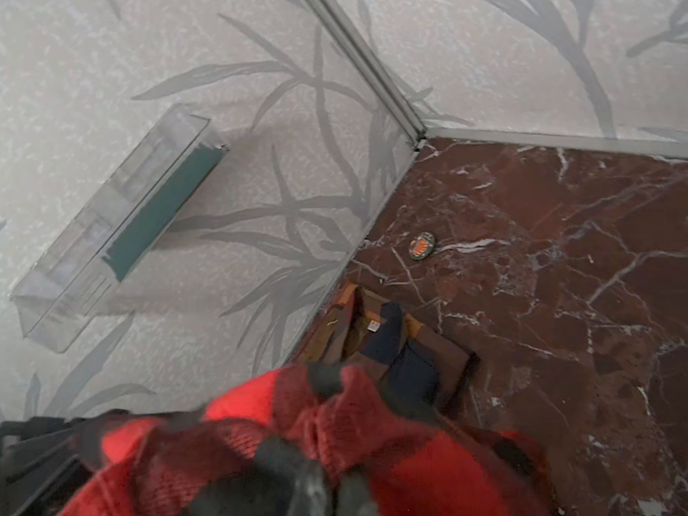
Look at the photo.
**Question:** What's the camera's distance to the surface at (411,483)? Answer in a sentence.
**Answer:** I'd say 10.1 cm.

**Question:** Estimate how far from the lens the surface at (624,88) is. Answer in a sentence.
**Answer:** I'd estimate 62.0 cm.

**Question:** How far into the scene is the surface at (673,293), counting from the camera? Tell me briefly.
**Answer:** Maybe 53.8 cm.

